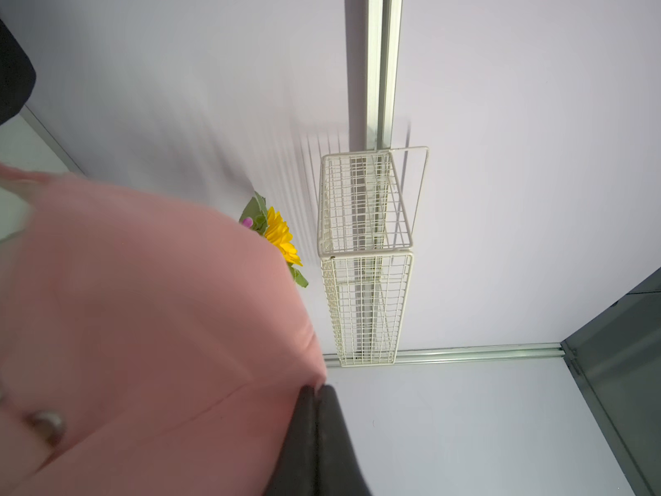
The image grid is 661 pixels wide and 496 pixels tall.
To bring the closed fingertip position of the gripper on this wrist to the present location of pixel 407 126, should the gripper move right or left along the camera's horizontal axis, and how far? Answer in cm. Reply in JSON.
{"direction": "right", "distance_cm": 9.3}

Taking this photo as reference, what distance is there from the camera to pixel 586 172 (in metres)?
0.384

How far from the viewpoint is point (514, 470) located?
702 millimetres

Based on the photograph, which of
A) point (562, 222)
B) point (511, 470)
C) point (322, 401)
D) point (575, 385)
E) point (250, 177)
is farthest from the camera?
point (575, 385)

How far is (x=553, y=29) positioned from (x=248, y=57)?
29.3 centimetres

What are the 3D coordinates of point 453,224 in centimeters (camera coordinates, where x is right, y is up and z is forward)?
(19.6, 3.6, 45.3)

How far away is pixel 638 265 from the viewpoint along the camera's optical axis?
21.52 inches

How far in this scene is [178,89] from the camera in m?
0.300

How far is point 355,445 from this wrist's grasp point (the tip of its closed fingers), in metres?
0.802

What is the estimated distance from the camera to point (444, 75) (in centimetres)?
28.8

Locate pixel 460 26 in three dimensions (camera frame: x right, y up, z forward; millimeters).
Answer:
(120, 192, 258)

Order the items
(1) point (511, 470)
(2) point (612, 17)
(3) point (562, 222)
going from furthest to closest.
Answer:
(1) point (511, 470)
(3) point (562, 222)
(2) point (612, 17)

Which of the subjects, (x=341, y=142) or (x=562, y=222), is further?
(x=562, y=222)

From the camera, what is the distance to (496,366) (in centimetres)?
84.1

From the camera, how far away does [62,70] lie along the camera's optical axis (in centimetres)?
27.9

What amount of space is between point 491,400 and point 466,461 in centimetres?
16.8

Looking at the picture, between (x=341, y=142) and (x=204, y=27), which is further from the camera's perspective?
(x=341, y=142)

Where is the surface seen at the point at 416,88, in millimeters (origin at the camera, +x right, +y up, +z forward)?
(91, 159, 297)

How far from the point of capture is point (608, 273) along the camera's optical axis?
1.842ft

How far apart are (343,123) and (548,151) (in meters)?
0.262

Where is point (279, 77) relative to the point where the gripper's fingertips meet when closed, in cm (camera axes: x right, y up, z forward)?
(-5.2, 22.2, 20.0)

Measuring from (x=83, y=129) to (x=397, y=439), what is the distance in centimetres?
89.3

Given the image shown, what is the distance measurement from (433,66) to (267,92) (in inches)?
6.94

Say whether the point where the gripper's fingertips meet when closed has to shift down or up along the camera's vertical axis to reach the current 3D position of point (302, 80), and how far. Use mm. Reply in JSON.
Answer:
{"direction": "up", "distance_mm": 220}

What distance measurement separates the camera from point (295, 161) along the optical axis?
37.3cm

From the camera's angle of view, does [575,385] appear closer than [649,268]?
No

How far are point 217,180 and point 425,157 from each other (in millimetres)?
285
